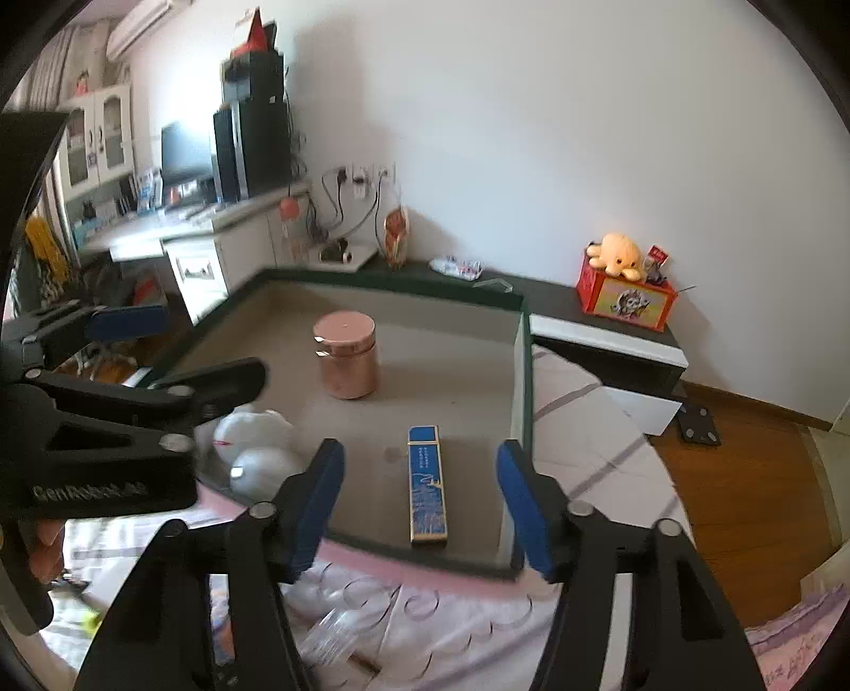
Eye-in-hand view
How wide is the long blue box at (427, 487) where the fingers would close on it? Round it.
2 centimetres
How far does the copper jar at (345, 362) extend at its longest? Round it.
7 centimetres
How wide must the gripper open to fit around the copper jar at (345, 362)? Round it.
4 centimetres
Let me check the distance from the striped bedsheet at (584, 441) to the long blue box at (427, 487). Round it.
13 centimetres
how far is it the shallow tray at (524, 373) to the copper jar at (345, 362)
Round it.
12 centimetres
